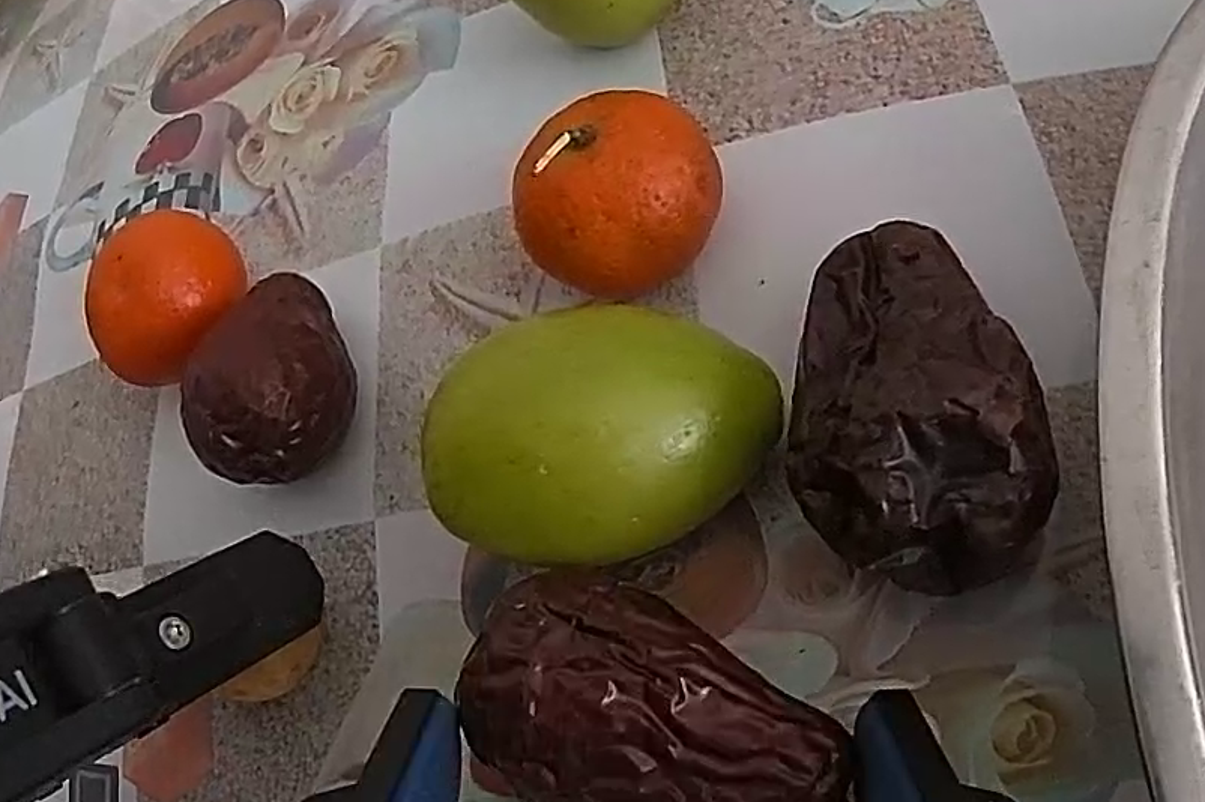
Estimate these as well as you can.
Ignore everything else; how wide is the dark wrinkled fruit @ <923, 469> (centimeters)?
3.6
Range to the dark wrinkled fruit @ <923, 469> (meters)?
0.110
